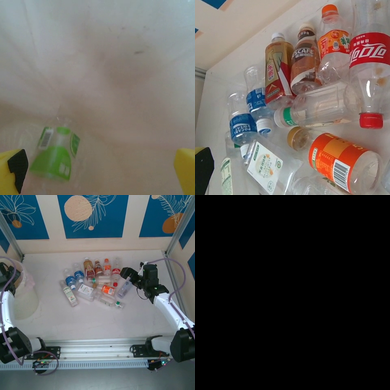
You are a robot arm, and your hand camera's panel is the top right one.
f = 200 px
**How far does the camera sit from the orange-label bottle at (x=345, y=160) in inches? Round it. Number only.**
10

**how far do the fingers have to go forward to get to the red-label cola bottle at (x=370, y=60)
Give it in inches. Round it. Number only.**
7

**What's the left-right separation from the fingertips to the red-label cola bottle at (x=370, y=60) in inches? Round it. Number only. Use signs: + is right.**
3

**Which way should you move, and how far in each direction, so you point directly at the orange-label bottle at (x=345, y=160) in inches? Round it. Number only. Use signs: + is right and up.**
[2, -5]

